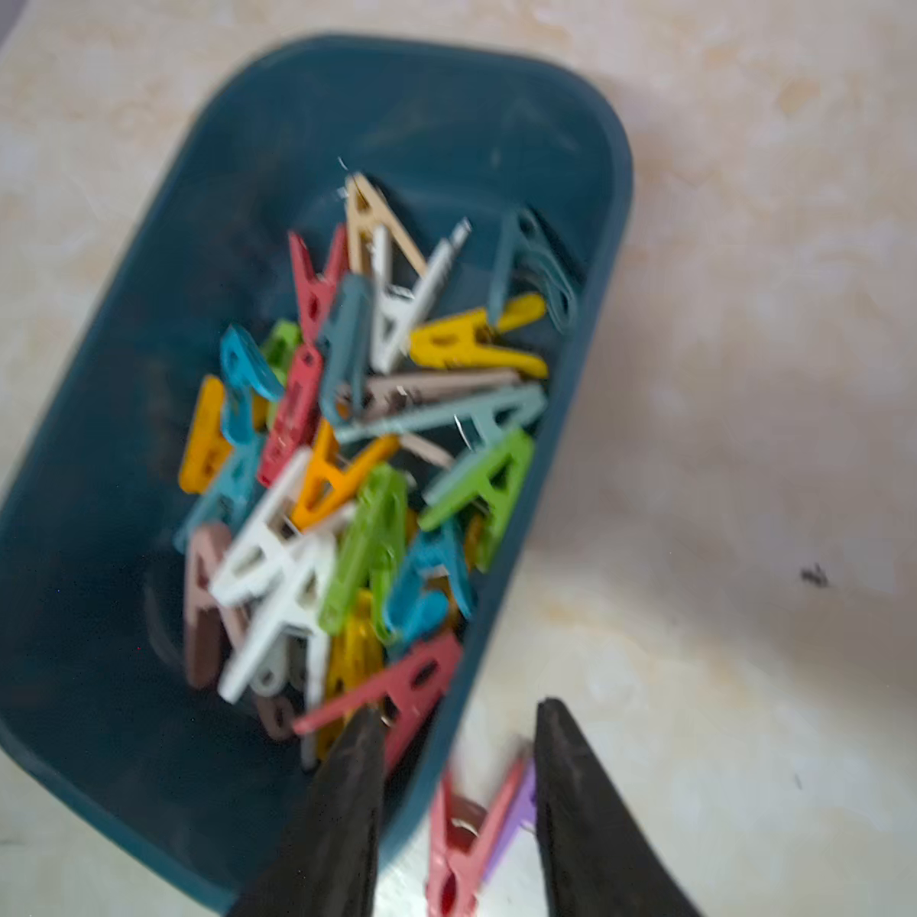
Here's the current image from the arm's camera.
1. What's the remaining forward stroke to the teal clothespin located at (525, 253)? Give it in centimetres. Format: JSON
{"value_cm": 17}
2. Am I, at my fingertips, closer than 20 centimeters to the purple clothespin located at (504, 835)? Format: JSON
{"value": true}
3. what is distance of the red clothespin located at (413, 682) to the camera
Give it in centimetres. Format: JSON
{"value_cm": 17}
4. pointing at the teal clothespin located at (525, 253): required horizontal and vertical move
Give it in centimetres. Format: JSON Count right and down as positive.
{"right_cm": 2, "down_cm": -6}
